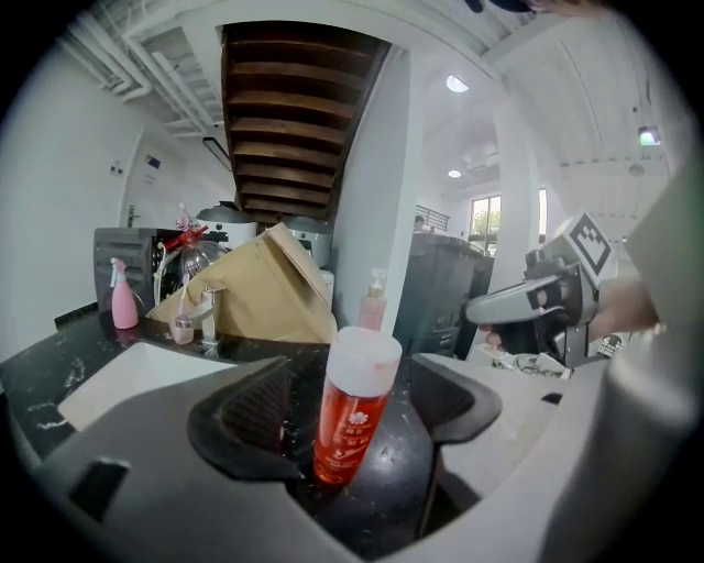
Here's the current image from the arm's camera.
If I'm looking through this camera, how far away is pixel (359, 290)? 110.8cm.
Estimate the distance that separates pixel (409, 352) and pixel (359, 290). 50.5cm.
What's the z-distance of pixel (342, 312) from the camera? 146.0cm.
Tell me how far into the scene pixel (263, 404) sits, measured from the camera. 6.0cm.
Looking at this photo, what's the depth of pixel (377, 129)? 108.4cm.
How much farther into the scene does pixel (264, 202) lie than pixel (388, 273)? 139.1cm.
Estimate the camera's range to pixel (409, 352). 90.2cm.
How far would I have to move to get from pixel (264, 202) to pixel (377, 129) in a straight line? 181.1cm.
